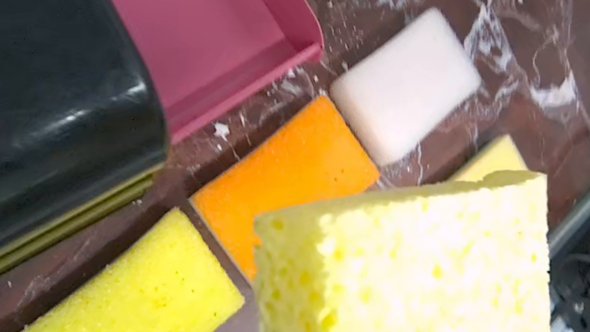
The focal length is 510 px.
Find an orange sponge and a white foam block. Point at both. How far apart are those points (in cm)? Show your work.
Orange sponge: pixel (310, 164), depth ≈ 34.5 cm
White foam block: pixel (395, 95), depth ≈ 37.7 cm
Difference in the image plane ≈ 7.7 cm
Depth difference = 37.7 - 34.5 = 3.2 cm
Total distance = √(difference in the image plane² + depth difference²) = √(7.7² + 3.2²) = 8.3 cm
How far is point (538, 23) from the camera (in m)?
0.497
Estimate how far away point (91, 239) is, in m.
0.300
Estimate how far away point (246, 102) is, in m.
0.355
